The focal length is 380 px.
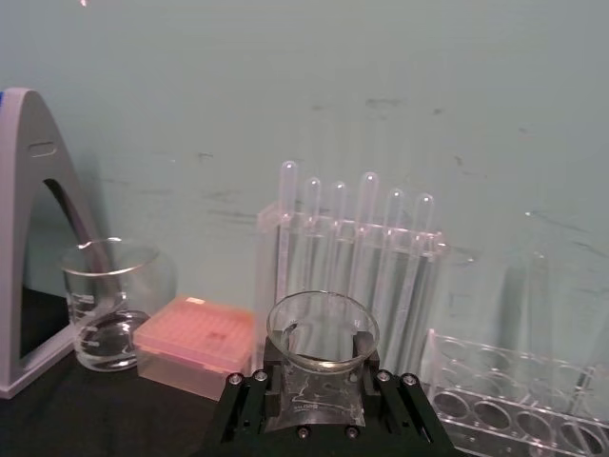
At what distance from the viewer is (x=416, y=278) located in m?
0.367

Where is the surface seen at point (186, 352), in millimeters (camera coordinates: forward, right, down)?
(357, -111, 119)

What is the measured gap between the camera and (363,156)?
1.146 ft

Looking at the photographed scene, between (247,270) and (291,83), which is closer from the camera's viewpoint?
(291,83)

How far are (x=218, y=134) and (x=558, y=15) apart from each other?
0.302 m

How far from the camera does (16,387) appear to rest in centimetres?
34.7

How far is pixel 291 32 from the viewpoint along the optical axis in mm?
331

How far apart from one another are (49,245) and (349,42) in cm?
45.3

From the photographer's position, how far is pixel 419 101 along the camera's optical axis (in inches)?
12.68

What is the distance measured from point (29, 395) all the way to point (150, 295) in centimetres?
13.8

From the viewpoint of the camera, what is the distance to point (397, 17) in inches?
12.06

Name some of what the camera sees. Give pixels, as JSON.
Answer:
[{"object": "flask", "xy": [321, 335]}]

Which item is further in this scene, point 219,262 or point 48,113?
point 219,262

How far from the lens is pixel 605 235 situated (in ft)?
1.043

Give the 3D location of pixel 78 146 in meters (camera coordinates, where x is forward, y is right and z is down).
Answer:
(0.429, -0.258, -0.095)

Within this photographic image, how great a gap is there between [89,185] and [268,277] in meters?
0.242

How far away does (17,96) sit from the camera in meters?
0.315

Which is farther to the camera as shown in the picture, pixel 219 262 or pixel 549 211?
pixel 219 262
